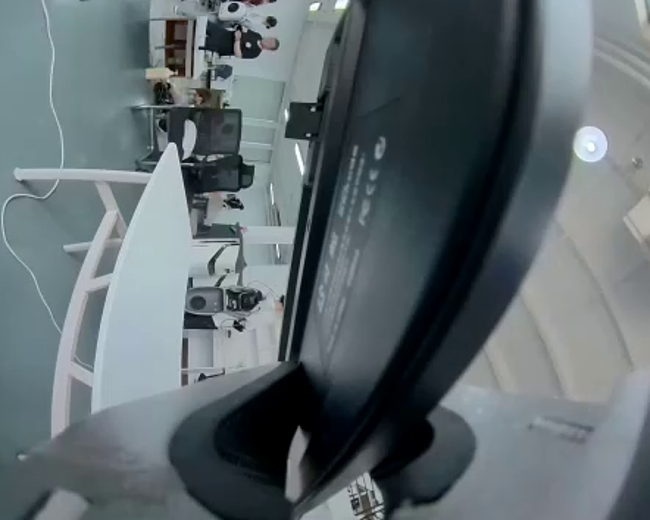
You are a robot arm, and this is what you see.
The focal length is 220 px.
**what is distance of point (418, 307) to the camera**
I'd estimate 2.5 in.

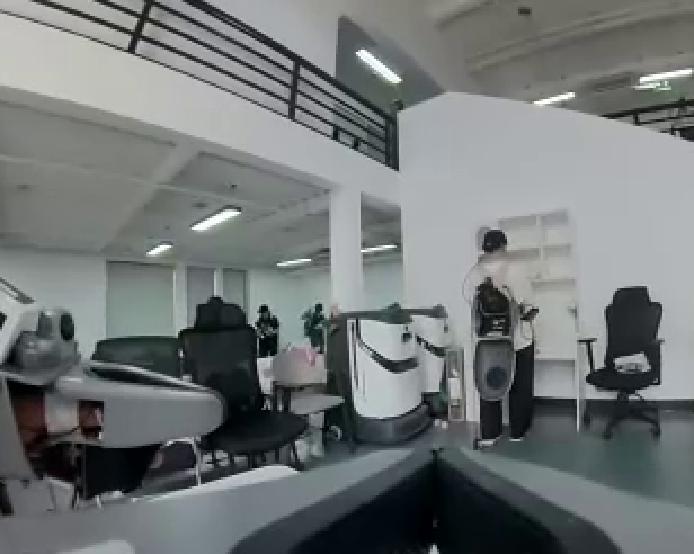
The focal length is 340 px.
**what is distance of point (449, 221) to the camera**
I'd estimate 138.9 in.

